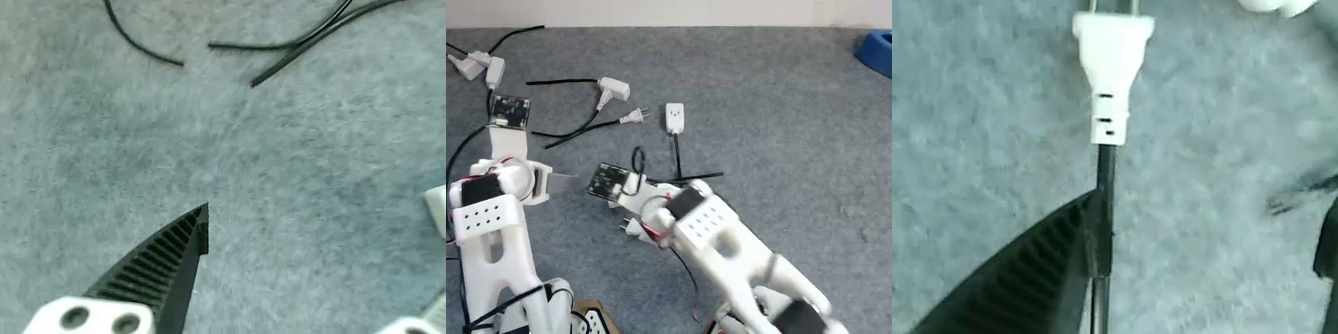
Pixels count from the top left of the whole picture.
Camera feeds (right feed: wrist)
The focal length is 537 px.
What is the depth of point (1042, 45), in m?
0.17
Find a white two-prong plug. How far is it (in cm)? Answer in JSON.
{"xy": [1112, 63], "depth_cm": 15.7}
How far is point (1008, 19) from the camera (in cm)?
16.5
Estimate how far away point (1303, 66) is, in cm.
17.8
